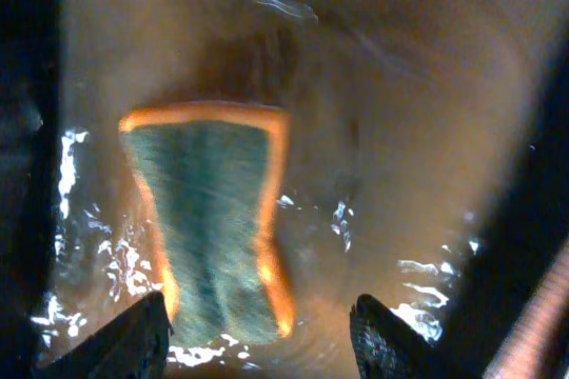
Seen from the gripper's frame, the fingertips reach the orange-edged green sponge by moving 1.6cm left, 1.3cm up and 3.1cm forward.
